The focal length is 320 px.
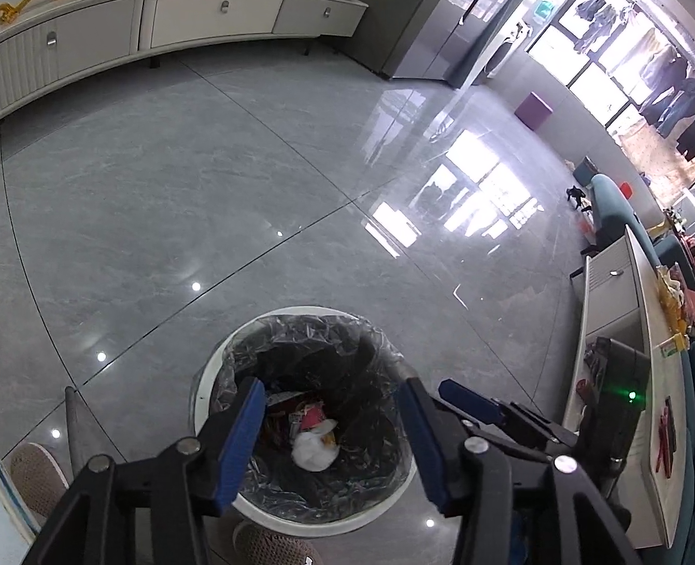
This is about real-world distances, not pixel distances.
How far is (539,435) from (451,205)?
3.407ft

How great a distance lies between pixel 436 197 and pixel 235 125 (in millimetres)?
721

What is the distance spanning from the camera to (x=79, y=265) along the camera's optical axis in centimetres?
48.3

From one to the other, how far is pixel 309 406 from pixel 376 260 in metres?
0.468

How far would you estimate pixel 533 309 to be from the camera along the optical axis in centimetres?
104.1

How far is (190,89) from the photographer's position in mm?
883

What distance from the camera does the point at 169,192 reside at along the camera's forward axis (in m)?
0.657

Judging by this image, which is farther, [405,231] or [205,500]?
[405,231]

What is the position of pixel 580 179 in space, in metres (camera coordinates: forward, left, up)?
(2.685, -2.568, 1.169)

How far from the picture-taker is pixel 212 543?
1.178ft

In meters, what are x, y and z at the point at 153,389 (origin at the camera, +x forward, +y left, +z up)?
(0.454, 0.335, -0.181)

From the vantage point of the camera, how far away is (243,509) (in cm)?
22.1

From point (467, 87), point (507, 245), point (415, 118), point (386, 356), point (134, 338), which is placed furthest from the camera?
point (467, 87)

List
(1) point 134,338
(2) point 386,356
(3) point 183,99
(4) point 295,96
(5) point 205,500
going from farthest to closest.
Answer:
(4) point 295,96, (3) point 183,99, (1) point 134,338, (2) point 386,356, (5) point 205,500

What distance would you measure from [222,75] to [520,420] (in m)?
1.372

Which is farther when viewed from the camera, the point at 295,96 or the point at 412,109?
the point at 412,109

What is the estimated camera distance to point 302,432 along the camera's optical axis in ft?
1.258

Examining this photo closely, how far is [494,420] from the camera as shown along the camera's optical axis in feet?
0.700

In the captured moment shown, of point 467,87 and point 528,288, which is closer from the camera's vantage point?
point 528,288

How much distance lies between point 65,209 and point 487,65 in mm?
3479

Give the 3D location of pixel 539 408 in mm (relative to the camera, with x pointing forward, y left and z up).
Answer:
(819, -615, -387)

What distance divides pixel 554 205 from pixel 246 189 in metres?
1.983

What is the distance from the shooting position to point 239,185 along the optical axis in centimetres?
75.1
